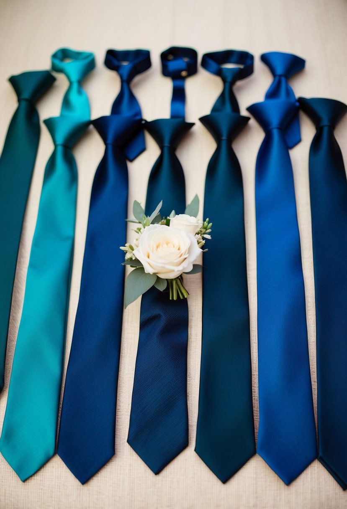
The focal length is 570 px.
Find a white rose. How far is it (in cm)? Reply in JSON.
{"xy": [167, 251], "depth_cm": 68.4}
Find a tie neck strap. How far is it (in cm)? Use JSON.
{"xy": [178, 73], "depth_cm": 97.8}
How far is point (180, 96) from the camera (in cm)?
96.2
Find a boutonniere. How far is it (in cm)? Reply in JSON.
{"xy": [164, 250], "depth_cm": 68.5}
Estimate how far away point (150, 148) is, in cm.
92.9
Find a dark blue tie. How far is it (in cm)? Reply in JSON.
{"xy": [97, 313], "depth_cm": 76.9}
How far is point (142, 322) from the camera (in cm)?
75.9
